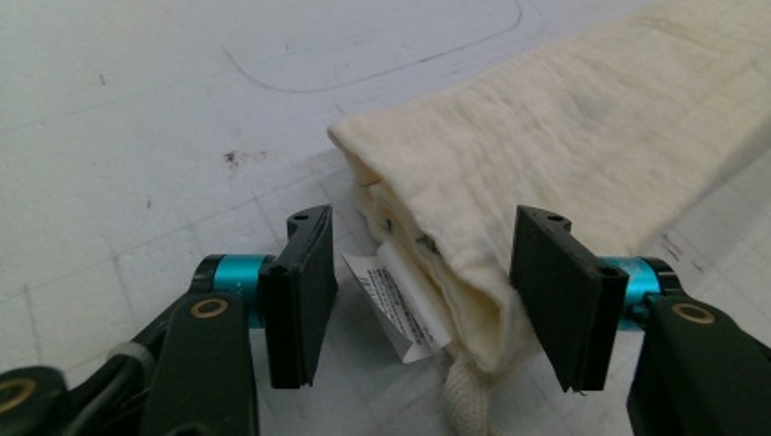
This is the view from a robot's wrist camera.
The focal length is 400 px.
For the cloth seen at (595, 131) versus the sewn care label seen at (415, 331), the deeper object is the cloth.
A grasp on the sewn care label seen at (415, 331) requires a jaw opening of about 1.2 centimetres.
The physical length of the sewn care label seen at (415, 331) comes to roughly 2.6 centimetres.
